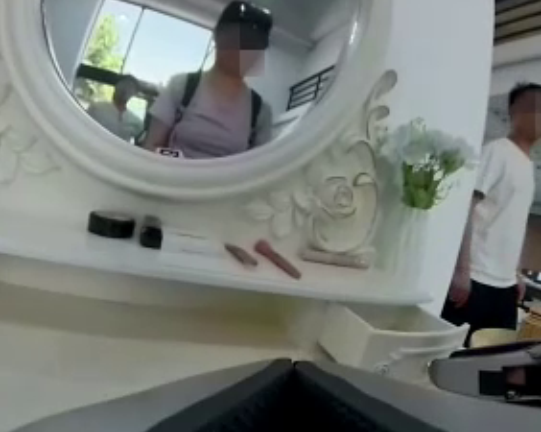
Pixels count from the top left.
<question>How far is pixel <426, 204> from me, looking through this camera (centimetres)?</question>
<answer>44.9</answer>
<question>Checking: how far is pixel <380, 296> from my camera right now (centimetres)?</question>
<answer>31.1</answer>
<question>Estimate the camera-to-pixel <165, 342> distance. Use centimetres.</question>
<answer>27.2</answer>
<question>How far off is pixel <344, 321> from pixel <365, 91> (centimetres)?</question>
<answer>32.4</answer>
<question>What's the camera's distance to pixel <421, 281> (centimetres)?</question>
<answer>57.0</answer>
